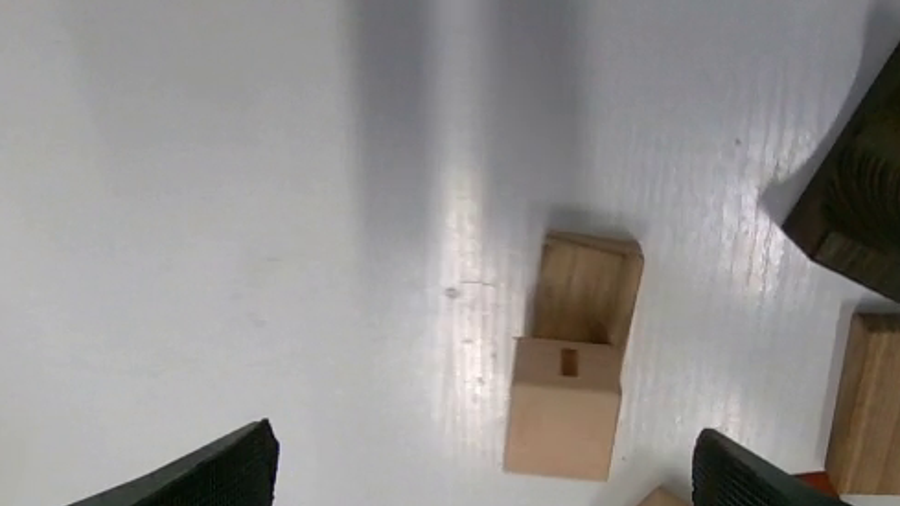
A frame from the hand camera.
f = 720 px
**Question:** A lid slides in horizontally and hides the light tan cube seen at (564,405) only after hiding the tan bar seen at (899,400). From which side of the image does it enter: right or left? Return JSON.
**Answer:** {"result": "right"}

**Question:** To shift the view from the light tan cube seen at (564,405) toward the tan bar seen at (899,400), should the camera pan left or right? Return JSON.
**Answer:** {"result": "right"}

